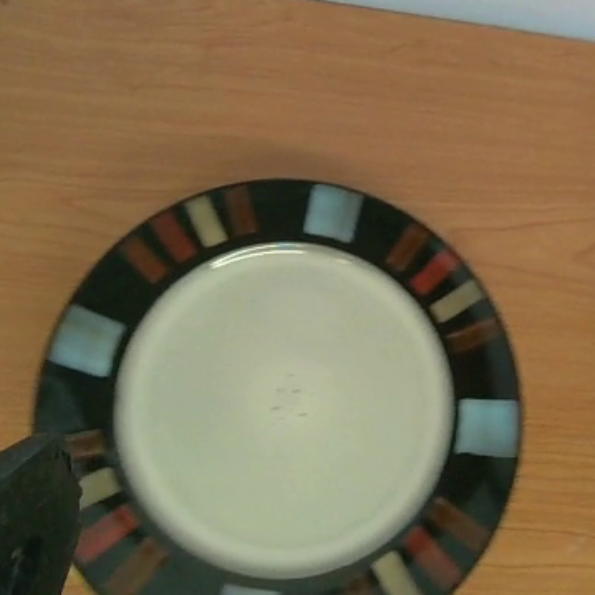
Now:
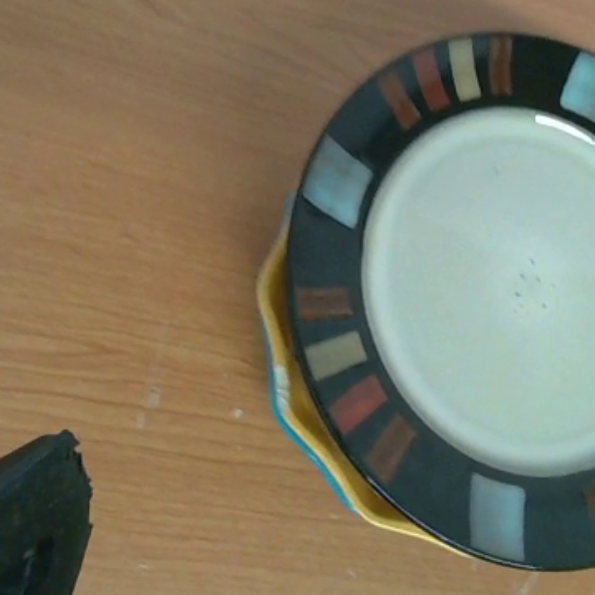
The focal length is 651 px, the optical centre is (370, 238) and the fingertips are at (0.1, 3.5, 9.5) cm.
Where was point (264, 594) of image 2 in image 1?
out of view
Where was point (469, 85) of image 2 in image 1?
[214, 232]
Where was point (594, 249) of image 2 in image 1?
[352, 354]
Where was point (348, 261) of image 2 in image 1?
[100, 406]
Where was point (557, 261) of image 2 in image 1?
[316, 370]
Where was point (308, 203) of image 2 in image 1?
[56, 365]
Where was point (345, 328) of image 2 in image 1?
[97, 467]
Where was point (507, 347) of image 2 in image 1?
[266, 458]
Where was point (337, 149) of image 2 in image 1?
[85, 313]
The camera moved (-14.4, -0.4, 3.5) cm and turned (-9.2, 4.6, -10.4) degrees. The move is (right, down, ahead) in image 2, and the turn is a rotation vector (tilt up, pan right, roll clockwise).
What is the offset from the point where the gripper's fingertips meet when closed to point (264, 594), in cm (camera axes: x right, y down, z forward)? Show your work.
Same point in image 1: out of view, so can't triangulate
Depth ≈ 27.0 cm
Right of the camera ≈ -4.5 cm
Down from the camera ≈ 14.9 cm
From the fingertips = (right, down, depth) − fingertips = (-4.5, 14.9, 27.0) − (0.1, 3.5, 9.5) = (-4.6, 11.4, 17.5) cm
Between the fingers? no
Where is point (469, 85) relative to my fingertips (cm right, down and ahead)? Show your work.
Same point in image 1: (214, 232)
Lens distortion: small
Corrected for the turn = (214, 232) rotated by (9.2, -4.6, 10.4) degrees = (168, 91)
Shift in x = 168 − 469 = -301 px
Pixels from centre = 168 − 370 = -202 px
Depth = (focal length × move right − pixels from centre × move ahead) / shift = (651 × (-14.4) − (-202) × 3.5) / (-301) = (-9374.4 − (-707)) / (-301) = -8667.4 / (-301) = 28.8 cm
Right of the camera = (x − centre x) × depth / focal length = (469 − 370) × 28.8 / 651 = 4.4 cm
Down from the camera = (y − centre y) × depth / focal length = (85 − 238) × 28.8 / 651 = -6.8 cm
From the fingertips = (right, down, depth) − fingertips = (4.4, -6.8, 28.8) − (0.1, 3.5, 9.5) = (4.3, -10.3, 19.3) cm
Between the fingers? no
